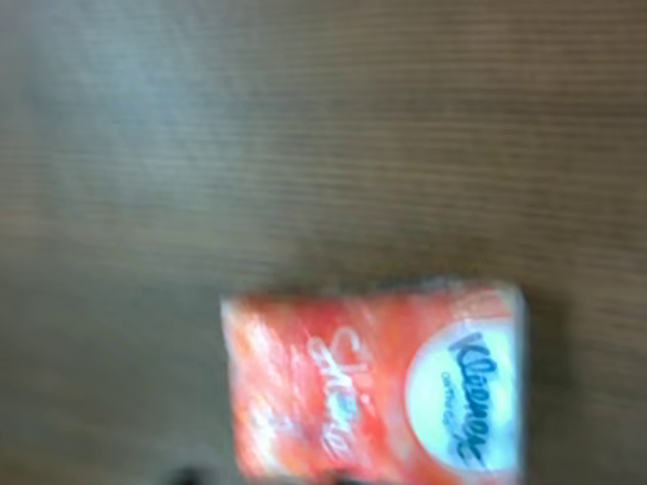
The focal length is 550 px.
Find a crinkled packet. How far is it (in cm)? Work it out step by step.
Pixel: (378, 373)
Endpoints: (231, 390), (521, 395)
Size in the image = √((521 - 231)² + (395 - 390)²) = 290 px
Real size ≈ 7.3 cm
Depth = focal length × real size / size in the image = 550 × 7.3 / 290 = 13.8 cm
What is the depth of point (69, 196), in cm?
19.6
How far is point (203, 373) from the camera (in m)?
0.188
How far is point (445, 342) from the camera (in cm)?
12.8
